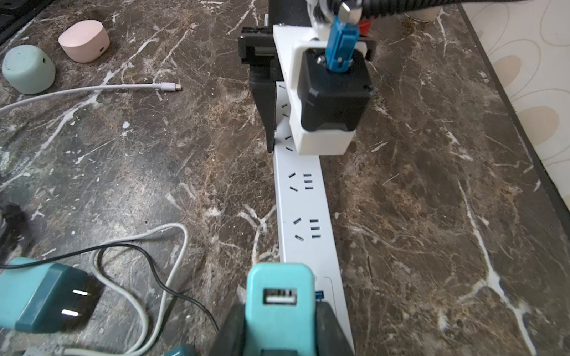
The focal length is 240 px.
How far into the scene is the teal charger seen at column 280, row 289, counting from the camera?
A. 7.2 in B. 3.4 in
B.
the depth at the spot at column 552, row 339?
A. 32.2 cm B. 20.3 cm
B.
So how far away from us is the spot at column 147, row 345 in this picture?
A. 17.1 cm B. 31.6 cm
A.
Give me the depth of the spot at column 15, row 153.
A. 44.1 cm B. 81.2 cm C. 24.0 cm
C.
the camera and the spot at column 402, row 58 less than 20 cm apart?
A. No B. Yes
A.
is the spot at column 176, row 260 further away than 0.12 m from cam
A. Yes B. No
A.
